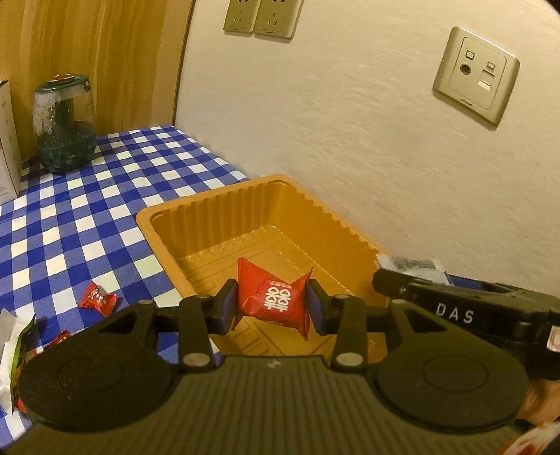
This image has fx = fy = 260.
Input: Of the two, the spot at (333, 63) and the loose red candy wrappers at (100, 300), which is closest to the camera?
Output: The loose red candy wrappers at (100, 300)
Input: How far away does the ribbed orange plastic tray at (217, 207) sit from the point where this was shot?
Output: 297 millimetres
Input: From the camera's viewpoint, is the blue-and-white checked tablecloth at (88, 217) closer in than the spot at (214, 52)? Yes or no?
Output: Yes
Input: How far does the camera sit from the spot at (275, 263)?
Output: 318 millimetres
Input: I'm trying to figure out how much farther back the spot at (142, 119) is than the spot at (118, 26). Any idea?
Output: 186 millimetres
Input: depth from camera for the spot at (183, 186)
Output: 398 millimetres
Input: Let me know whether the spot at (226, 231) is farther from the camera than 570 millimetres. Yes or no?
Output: No
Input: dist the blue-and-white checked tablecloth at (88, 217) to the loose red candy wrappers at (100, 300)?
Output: 153 millimetres
